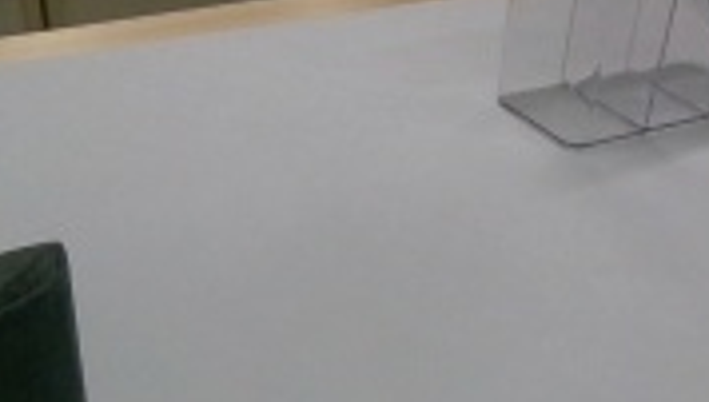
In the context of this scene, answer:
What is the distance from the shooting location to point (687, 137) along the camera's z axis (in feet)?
1.248

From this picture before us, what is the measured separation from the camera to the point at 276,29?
1.536 ft

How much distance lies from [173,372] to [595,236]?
157mm

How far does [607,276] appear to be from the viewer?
287mm

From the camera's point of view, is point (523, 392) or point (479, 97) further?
point (479, 97)

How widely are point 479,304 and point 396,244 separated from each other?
0.041 m

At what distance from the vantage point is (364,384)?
0.787 ft

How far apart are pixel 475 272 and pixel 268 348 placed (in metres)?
0.077

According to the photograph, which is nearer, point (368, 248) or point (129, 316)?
point (129, 316)

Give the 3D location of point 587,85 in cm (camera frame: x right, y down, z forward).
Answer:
(9.6, -4.7, 34.9)

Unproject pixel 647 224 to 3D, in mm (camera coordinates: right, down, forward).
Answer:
(109, 9, 316)

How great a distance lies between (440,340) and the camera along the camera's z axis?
257 mm

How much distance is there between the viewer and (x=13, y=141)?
0.351 metres

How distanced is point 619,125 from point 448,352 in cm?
16.5

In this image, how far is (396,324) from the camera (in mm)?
263

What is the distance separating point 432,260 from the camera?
292 mm

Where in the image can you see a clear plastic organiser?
(651,13)

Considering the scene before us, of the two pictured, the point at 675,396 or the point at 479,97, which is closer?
the point at 675,396
